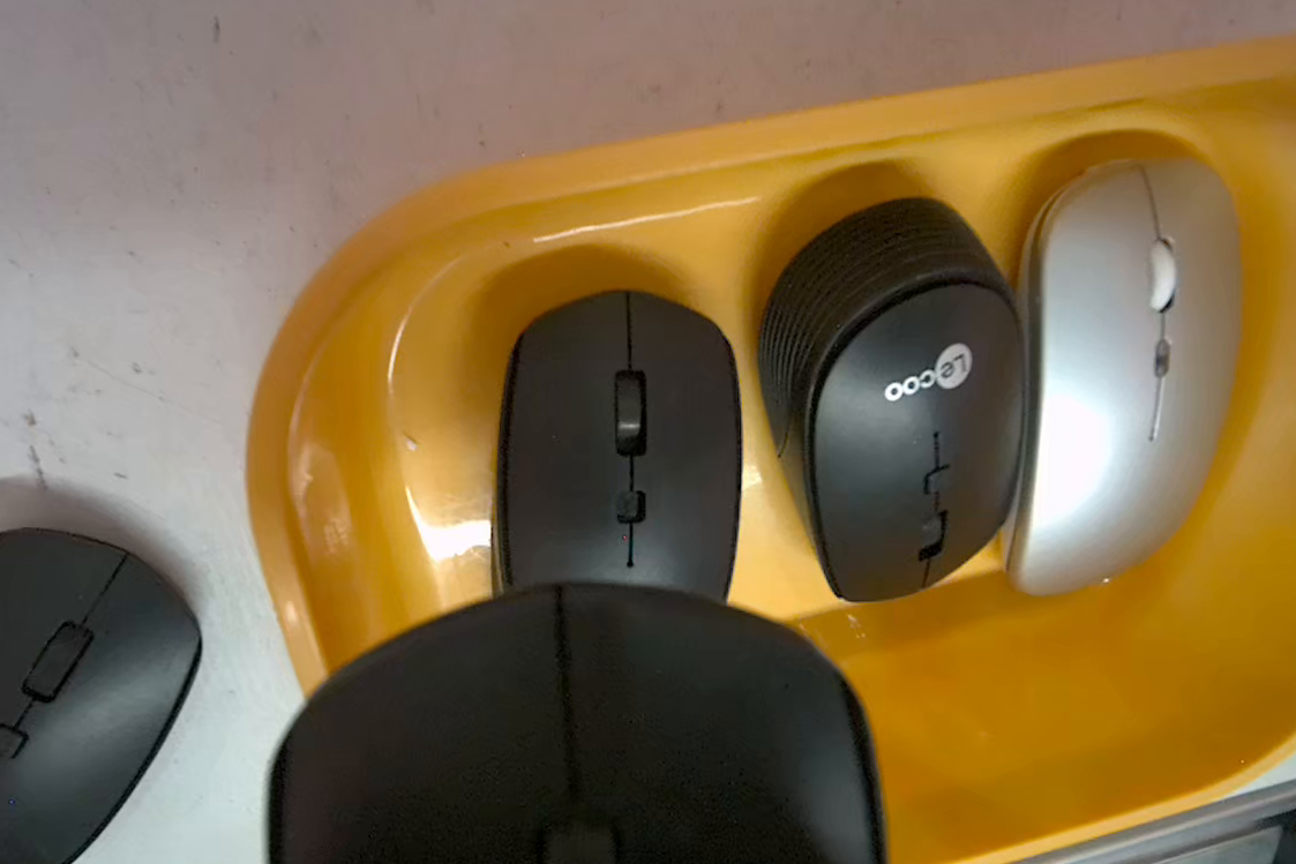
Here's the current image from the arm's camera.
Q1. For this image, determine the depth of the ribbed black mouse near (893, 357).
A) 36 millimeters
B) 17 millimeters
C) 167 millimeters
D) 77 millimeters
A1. C

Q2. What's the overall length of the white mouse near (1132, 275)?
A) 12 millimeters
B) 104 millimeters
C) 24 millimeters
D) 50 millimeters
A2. B

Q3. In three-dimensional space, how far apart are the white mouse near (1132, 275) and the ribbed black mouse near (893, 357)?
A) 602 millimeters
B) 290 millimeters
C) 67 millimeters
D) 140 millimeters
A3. C

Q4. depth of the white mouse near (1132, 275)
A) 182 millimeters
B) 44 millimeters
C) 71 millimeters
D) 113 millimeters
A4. A

